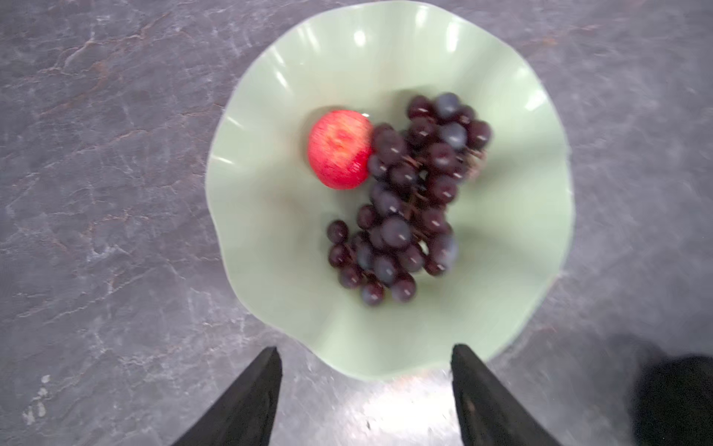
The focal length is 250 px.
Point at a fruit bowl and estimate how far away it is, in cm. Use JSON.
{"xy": [370, 54], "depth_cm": 18.5}
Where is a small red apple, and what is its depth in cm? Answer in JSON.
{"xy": [338, 146], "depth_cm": 17.1}
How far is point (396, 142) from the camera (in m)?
0.153
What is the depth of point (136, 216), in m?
0.217
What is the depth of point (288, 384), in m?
0.200
